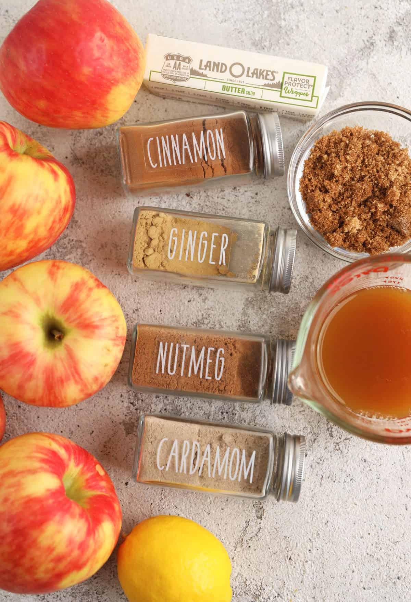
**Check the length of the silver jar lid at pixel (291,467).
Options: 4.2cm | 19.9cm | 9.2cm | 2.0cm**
4.2cm

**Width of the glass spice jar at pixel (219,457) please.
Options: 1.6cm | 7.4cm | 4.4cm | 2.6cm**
4.4cm

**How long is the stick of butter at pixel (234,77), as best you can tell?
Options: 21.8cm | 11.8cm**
11.8cm

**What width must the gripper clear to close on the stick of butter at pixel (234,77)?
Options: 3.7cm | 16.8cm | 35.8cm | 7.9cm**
3.7cm

